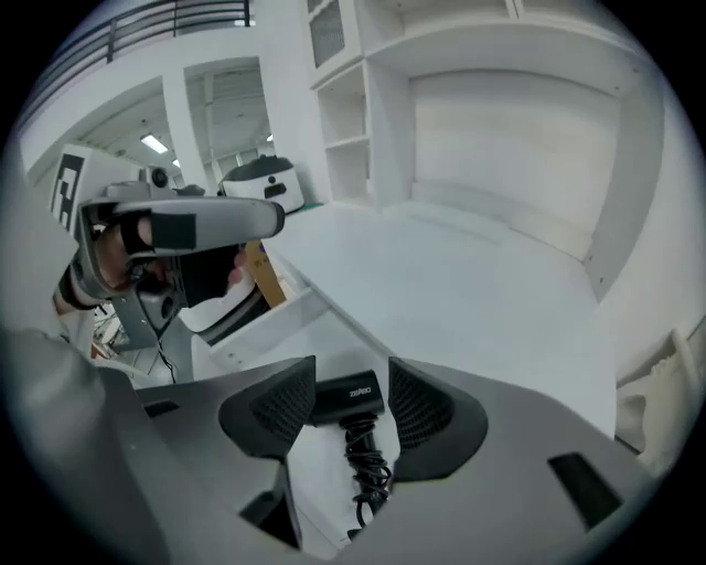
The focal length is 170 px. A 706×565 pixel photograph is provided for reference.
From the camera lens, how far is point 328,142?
1.877 ft

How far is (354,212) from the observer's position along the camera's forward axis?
0.582 metres

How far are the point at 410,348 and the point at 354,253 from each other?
23.2 centimetres

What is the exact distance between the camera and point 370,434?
17.9 cm

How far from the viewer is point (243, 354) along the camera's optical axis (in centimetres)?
28.4

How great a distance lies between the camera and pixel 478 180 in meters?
0.436

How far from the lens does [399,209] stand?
0.564 m

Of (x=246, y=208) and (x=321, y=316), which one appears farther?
(x=321, y=316)

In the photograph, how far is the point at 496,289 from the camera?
23.3 cm

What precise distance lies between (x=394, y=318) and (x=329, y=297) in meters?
0.105

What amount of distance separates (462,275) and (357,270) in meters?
0.192

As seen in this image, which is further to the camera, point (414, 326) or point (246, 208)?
point (414, 326)

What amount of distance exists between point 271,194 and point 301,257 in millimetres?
924

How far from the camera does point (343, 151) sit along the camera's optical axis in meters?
0.626

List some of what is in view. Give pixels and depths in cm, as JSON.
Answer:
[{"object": "black hair dryer", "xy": [351, 396], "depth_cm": 19.4}]

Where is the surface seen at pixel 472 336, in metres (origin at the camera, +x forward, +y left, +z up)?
(0.179, -0.151, -0.071)

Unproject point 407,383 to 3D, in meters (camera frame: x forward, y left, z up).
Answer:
(0.075, -0.028, -0.053)

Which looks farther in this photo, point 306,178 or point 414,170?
point 306,178
